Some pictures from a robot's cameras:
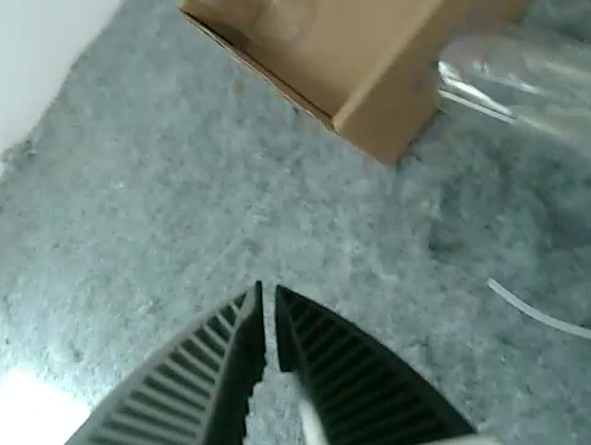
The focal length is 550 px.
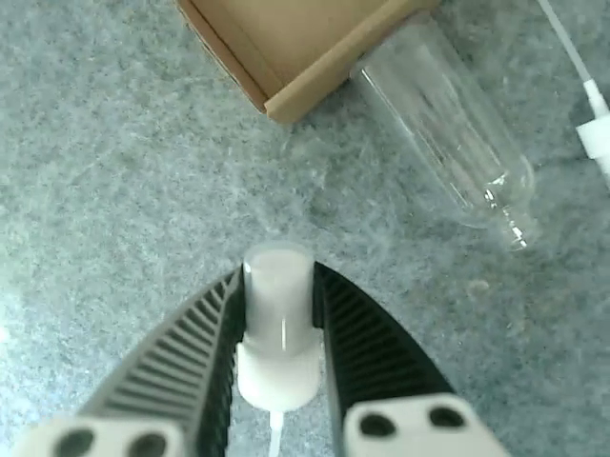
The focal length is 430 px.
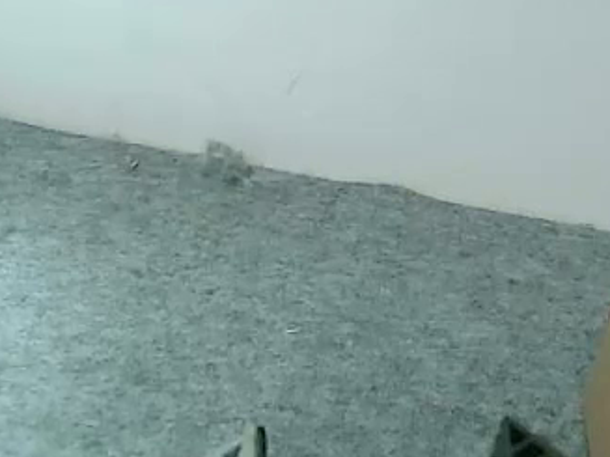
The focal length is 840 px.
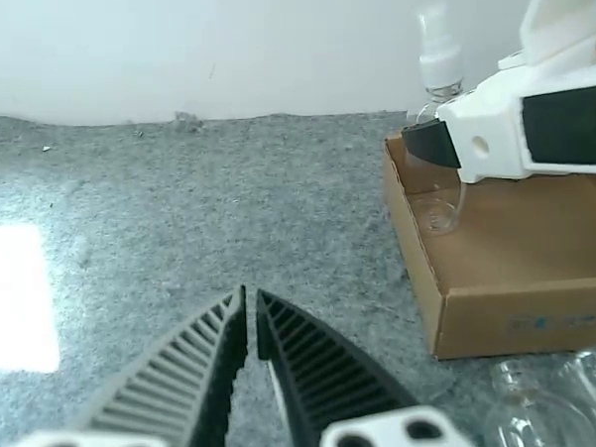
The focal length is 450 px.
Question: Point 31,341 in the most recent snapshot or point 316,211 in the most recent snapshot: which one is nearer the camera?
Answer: Point 31,341 in the most recent snapshot.

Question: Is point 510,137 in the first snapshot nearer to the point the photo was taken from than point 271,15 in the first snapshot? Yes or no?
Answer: yes

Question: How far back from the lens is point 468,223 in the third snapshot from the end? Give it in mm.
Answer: It's about 222 millimeters away.

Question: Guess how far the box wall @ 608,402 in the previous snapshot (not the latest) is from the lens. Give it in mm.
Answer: The depth is 293 millimeters.

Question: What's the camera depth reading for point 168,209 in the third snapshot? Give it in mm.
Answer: Maybe 464 millimeters.

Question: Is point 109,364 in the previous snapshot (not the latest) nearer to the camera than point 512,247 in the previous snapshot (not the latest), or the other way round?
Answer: It looks like point 109,364 in the previous snapshot (not the latest) is nearer.

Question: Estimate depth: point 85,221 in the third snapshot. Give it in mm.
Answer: Its depth is about 451 millimeters.

